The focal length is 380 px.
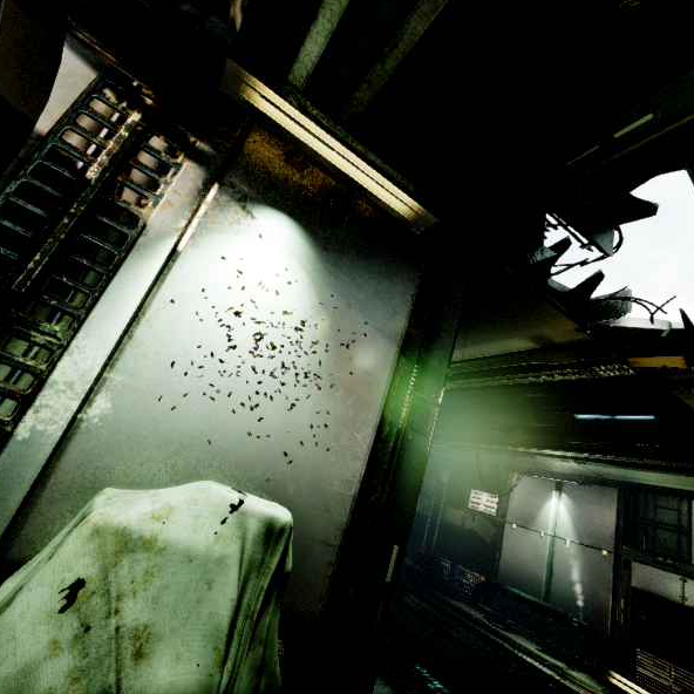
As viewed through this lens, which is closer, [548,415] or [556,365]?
[556,365]

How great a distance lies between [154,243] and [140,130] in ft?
2.22

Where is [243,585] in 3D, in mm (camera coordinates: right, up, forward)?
(-371, -849, 1350)

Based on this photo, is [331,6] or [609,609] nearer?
[331,6]

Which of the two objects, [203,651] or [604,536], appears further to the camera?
[604,536]

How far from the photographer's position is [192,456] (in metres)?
1.96

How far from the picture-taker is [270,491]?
2.13 meters

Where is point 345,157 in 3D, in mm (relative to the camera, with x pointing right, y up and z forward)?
(-13, 1316, 2575)

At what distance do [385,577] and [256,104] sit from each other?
3.08 metres

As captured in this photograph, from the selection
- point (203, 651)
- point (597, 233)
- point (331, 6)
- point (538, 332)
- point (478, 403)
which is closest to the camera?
point (203, 651)

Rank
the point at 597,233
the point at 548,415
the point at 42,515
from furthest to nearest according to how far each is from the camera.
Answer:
the point at 548,415, the point at 597,233, the point at 42,515

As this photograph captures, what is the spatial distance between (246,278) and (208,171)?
2.19ft

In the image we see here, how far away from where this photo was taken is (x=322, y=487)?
2.29 m

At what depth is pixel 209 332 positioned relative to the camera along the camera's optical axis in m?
2.09

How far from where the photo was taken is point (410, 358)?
278cm

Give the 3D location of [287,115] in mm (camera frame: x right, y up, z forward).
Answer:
(-380, 1483, 2361)

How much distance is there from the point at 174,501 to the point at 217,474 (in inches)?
25.3

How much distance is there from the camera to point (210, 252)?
216 centimetres

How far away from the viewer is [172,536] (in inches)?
51.0

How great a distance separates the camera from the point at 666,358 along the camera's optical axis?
425 cm

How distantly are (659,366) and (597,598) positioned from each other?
9058mm

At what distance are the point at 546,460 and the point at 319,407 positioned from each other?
1013 centimetres

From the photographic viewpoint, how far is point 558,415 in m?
8.63
